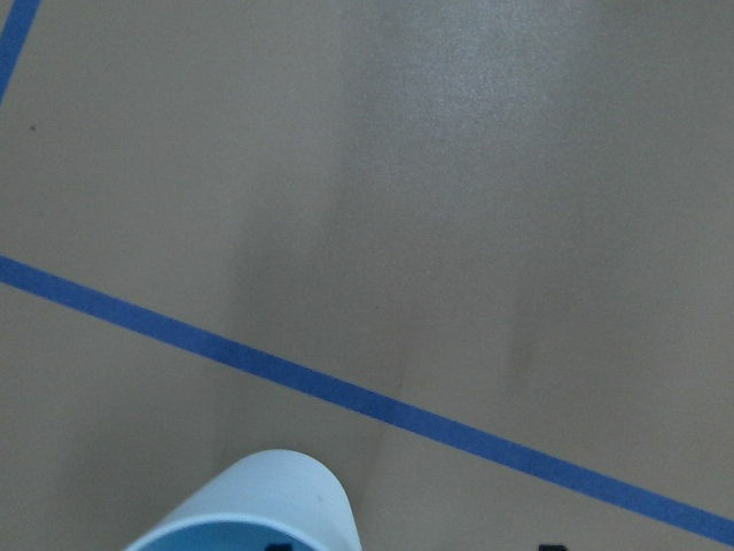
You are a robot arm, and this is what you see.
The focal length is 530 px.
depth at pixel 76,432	21 cm
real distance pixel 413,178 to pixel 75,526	19 cm
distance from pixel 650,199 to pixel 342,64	13 cm
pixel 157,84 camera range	20 cm
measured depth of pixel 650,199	21 cm
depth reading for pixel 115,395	21 cm
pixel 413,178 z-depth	21 cm
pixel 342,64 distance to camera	21 cm
